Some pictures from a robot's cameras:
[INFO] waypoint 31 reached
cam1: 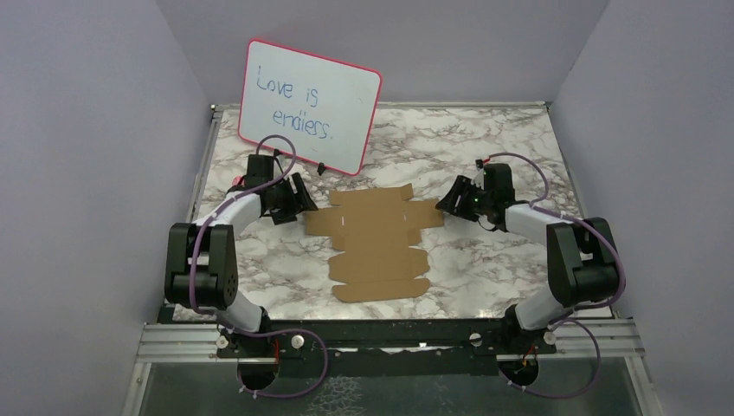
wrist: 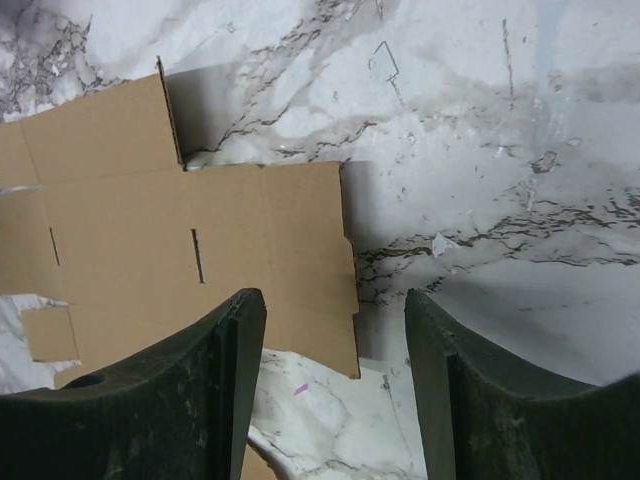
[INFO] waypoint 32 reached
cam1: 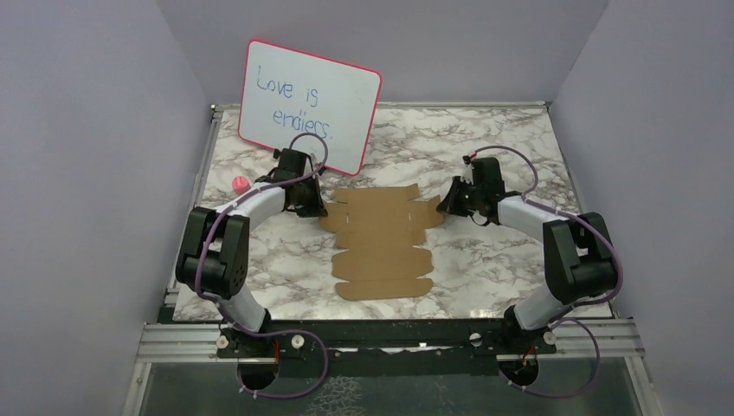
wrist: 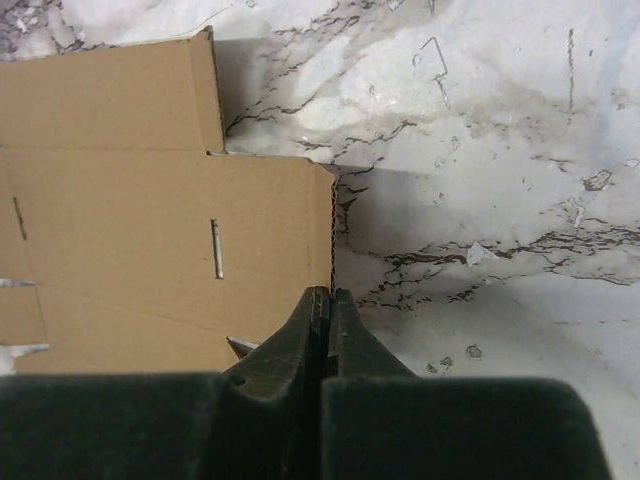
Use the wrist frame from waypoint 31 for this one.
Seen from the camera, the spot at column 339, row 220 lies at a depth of 17.0 centimetres.
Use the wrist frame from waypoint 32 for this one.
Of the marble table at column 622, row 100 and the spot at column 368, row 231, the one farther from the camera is the spot at column 368, row 231.
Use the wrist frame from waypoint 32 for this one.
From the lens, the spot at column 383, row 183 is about 16.1 centimetres away.
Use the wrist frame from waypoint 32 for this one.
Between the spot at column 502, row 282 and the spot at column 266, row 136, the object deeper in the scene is the spot at column 266, row 136.
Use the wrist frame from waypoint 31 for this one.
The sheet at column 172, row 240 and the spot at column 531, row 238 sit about 18.3 centimetres from each other.
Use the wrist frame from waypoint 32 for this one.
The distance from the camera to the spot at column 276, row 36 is 17.1 centimetres.
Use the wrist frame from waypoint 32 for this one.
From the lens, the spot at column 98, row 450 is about 3.1 centimetres away.
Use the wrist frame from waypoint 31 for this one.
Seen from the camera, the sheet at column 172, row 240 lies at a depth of 24.2 centimetres.
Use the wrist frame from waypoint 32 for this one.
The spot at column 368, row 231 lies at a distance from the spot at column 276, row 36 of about 8.5 centimetres.
